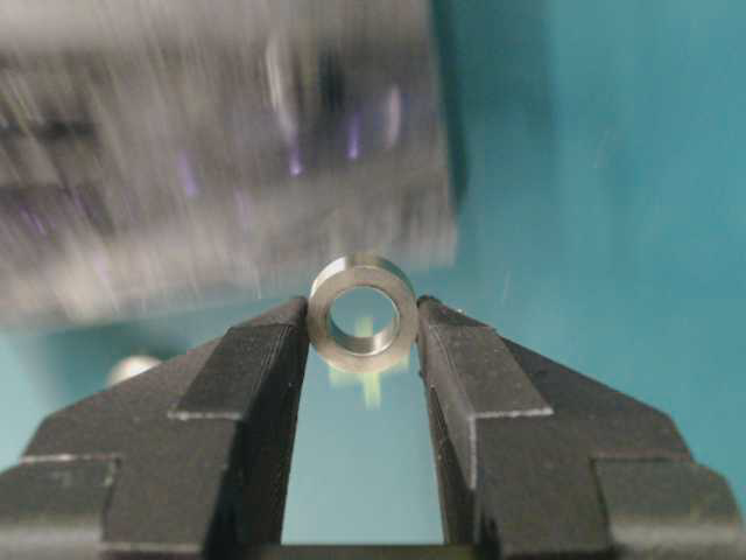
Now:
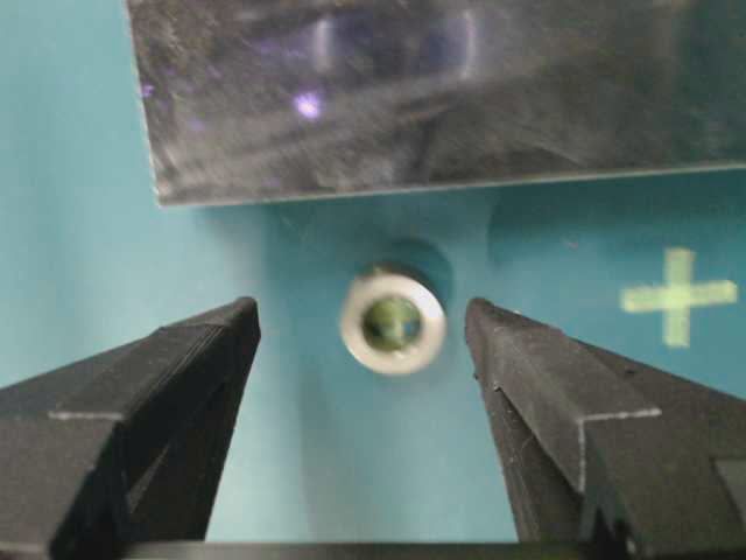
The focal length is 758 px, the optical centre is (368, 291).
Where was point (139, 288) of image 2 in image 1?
out of view
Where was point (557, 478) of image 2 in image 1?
on the gripper
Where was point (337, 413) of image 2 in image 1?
hidden
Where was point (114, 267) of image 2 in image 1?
out of view
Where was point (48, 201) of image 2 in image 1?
out of view
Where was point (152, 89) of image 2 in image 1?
out of view
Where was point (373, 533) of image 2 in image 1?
out of view
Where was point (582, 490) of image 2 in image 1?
on the gripper
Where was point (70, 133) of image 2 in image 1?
out of view
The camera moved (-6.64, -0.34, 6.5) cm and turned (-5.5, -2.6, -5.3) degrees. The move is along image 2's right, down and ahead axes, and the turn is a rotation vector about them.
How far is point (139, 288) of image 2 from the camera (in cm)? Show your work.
In image 1: out of view, so can't triangulate
Depth by eye ≈ 19.1 cm
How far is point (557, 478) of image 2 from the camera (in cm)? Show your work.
In image 1: it moves with the camera, so can't triangulate
Depth by eye ≈ 12.1 cm
